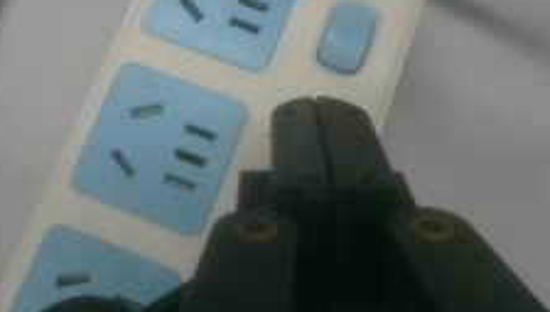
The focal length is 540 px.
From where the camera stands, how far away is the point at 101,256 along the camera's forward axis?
0.409ft

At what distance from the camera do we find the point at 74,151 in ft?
0.422

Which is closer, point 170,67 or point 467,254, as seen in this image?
point 467,254

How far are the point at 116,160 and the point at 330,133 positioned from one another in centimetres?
5.9

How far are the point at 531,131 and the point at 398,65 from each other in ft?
0.183

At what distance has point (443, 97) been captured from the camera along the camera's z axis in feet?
0.532

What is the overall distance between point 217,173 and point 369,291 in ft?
0.186

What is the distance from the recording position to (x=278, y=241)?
7.0 centimetres

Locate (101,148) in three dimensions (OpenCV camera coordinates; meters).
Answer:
(-0.042, -0.002, 0.128)

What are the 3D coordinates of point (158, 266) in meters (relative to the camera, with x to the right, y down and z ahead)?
(-0.027, 0.025, 0.125)

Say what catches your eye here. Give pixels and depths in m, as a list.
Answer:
- small blue switch (349, 38): 0.132 m

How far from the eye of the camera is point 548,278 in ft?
0.510

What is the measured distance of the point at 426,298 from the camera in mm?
61

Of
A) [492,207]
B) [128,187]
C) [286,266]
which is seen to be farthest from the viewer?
[492,207]

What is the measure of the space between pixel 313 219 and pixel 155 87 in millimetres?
68

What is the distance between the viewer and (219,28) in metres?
0.133

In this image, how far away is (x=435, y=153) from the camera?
160 millimetres

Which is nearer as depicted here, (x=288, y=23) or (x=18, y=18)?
(x=288, y=23)
